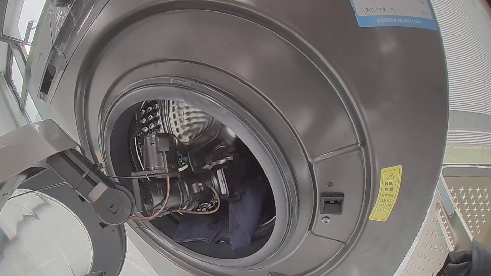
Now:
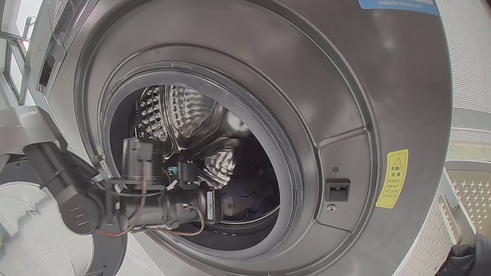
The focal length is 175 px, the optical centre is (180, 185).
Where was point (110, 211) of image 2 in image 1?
moved
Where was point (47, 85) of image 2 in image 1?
[48, 93]
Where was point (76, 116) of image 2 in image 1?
[77, 125]
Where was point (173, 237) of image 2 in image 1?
[172, 245]
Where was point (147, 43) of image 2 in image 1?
[146, 58]
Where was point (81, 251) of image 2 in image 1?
[80, 256]
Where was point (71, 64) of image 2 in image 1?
[72, 74]
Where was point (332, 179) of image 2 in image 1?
[326, 193]
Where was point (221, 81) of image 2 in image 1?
[218, 97]
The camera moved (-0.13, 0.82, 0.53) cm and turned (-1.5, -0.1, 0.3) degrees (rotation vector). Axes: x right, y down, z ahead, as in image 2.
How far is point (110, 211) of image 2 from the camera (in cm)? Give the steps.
Same point in image 1: it moved, so can't triangulate
Depth by eye ~ 23.0 cm
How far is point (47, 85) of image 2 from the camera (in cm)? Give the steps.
Same point in image 1: (48, 93)
Lens distortion: too large to triangulate
Depth by eye ~ 28.3 cm
